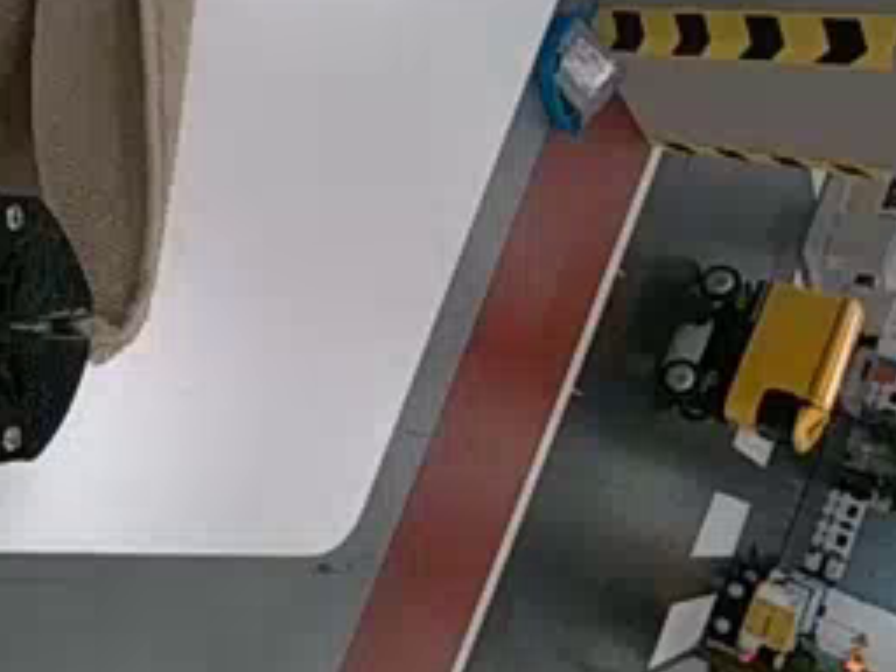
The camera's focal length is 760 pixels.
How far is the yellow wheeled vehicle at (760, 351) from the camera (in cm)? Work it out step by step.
Actual size ≈ 72.3 cm
Edges: (737, 424), (782, 284)
Size in the image = √((782 - 737)² + (424 - 284)²) = 147 px
Depth = focal length × actual size / size in the image = 760 × 72.3 / 147 = 373.8 cm
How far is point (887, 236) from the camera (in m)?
6.08
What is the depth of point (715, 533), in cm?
652.7
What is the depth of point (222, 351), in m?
0.44
